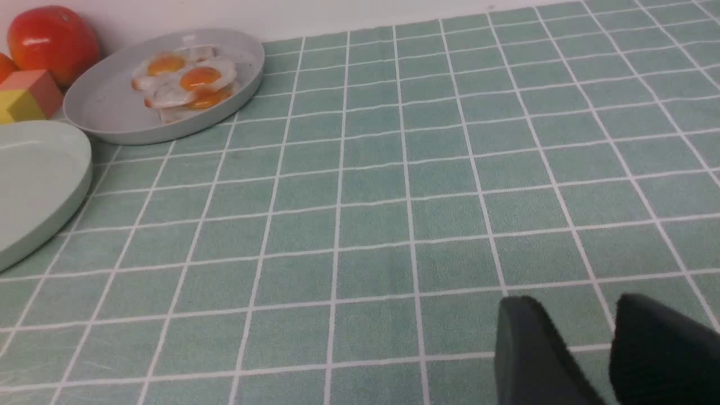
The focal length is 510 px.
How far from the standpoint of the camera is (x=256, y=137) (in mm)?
428

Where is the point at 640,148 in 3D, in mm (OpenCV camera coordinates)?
(185, -43, 352)

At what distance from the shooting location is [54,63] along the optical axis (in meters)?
0.489

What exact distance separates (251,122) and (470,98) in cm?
18.9

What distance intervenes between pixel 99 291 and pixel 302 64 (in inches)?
11.48

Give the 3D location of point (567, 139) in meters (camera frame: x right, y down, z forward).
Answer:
(0.142, -0.052, 0.370)

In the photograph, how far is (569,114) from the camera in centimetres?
39.1

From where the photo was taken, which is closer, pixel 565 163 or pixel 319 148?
pixel 565 163

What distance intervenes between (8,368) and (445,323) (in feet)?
0.815

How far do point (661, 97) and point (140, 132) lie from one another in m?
0.415

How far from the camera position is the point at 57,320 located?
0.312 meters

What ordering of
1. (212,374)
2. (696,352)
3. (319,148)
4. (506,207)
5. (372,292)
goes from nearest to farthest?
(696,352)
(212,374)
(372,292)
(506,207)
(319,148)

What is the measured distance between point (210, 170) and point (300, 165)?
7.3 cm

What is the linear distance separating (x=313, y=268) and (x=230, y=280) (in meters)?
0.052

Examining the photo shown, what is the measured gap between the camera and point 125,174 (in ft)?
1.359

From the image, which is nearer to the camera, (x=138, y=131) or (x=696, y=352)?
(x=696, y=352)

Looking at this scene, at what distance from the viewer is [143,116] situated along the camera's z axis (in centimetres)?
46.3

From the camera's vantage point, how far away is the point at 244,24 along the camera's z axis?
54.7 cm

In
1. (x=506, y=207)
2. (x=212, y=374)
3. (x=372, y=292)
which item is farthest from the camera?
(x=506, y=207)

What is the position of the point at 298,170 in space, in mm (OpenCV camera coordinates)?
(-54, -32, 387)

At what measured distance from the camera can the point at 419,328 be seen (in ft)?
0.894

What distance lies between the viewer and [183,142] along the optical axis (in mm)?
437

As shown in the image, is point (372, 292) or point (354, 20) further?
point (354, 20)
